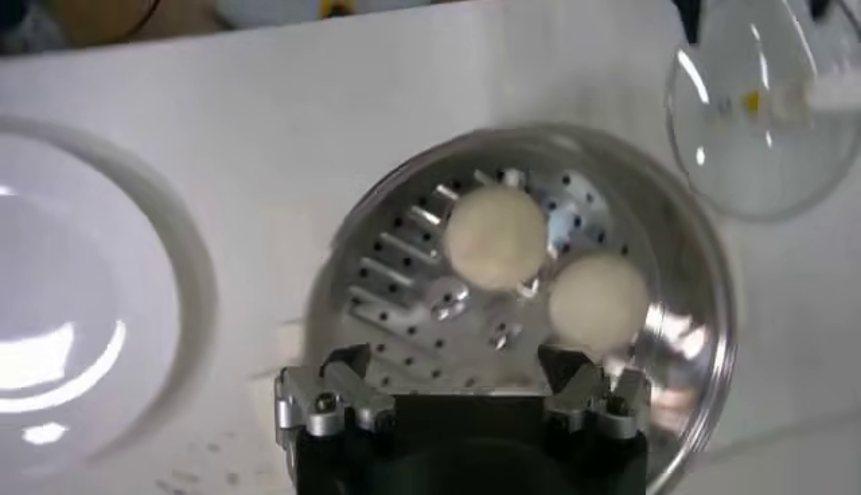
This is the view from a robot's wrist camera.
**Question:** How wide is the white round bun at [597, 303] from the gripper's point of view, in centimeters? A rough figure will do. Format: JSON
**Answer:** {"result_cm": 7}

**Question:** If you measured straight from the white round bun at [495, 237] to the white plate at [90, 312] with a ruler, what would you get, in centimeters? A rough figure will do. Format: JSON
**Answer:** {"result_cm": 40}

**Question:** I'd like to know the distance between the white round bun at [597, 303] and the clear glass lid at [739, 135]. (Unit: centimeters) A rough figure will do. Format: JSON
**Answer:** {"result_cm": 38}

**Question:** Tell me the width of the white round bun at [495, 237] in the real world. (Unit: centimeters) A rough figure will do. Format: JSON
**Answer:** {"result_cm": 7}

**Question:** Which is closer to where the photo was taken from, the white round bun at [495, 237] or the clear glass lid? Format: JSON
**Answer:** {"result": "white round bun"}

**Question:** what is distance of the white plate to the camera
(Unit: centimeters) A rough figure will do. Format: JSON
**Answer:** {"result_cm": 43}

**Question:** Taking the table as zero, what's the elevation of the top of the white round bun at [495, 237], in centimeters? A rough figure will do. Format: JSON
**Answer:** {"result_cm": 20}

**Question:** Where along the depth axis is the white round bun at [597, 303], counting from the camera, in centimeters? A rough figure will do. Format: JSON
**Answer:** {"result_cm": 32}

